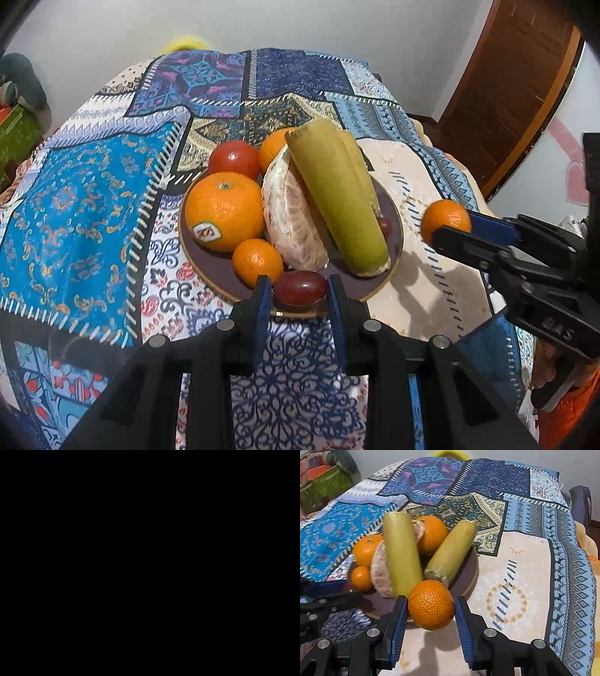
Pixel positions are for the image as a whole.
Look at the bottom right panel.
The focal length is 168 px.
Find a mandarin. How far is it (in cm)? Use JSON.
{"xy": [431, 605], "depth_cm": 10.3}
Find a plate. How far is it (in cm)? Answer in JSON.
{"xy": [472, 568], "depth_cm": 20.8}
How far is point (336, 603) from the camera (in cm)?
13.0
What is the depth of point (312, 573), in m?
0.27
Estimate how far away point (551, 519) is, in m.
0.29
